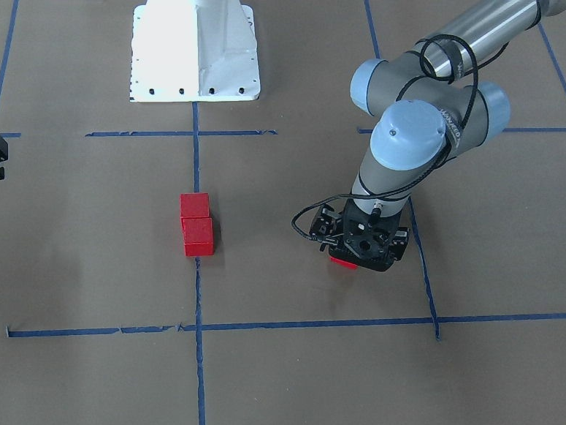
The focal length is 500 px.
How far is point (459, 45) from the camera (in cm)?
71.5
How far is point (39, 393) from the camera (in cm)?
78.2
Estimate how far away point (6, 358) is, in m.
0.805
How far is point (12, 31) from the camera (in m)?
1.081
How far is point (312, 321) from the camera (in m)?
0.848
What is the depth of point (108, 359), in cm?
80.8
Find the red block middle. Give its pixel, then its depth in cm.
(199, 234), 84.8 cm
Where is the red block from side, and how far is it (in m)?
(192, 205), 0.872 m
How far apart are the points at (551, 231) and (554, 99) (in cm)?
33.4
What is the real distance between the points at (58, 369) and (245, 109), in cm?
61.1
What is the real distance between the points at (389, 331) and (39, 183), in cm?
68.0
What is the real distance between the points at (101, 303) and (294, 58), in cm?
66.7
